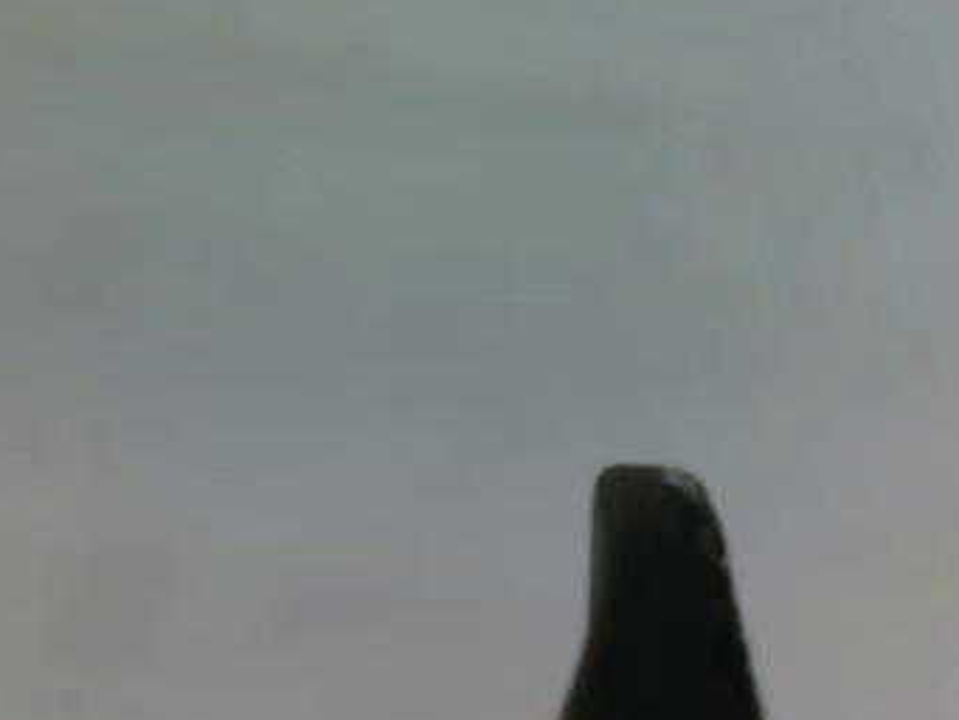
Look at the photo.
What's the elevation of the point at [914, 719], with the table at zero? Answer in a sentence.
It's 0.0 cm up.
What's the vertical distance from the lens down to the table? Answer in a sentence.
It's 46.4 cm up.
